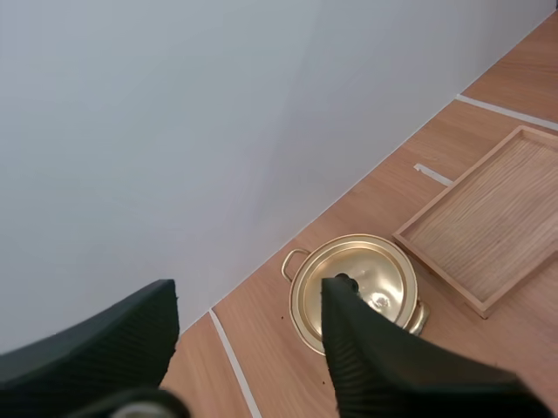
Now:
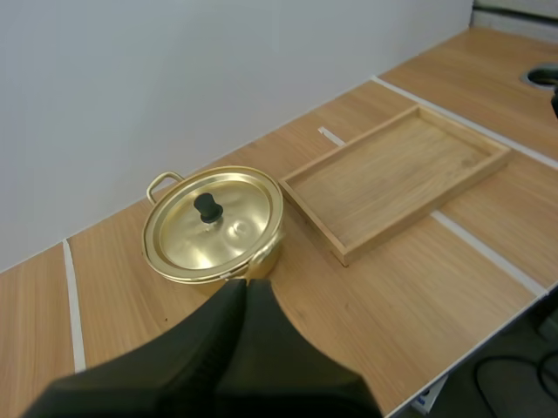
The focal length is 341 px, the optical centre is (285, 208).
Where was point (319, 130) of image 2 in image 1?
[415, 167]
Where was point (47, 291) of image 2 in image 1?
[211, 360]
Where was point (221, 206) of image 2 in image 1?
[355, 281]
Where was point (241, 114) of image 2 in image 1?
[338, 170]
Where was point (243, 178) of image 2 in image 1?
[365, 245]
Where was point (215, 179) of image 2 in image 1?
[339, 249]
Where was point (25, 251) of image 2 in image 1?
[183, 324]
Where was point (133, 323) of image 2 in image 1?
[295, 387]
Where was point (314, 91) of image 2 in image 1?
[401, 127]
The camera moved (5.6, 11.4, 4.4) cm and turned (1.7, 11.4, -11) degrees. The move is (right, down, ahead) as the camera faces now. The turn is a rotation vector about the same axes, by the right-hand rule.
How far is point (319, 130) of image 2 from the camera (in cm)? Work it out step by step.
Match in image 1: (415, 167)
Lens distortion: small
With the camera's turn undone = (415, 167) rotated by (-1.7, -11.4, 11) degrees = (346, 197)
Parallax in y = 197 - 130 = 67 px
Pixels from centre = 197 - 208 = -11 px
Depth = (focal length * move down - pixels from centre * move ahead) / parallax = (341 * 11.4 - (-11) * 4.4) / 67 = (3887.4 - (-48.4)) / 67 = 3935.8 / 67 = 58.7 cm
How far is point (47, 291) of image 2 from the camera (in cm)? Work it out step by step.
Match in image 1: (211, 360)
Lens distortion: small
With the camera's turn undone = (211, 360) rotated by (-1.7, -11.4, 11) degrees = (102, 359)
Parallax in y = 359 - 291 = 68 px
Pixels from centre = 359 - 208 = 151 px
Depth = (focal length * move down - pixels from centre * move ahead) / parallax = (341 * 11.4 - 151 * 4.4) / 68 = (3887.4 - 664.4) / 68 = 3223 / 68 = 47.4 cm
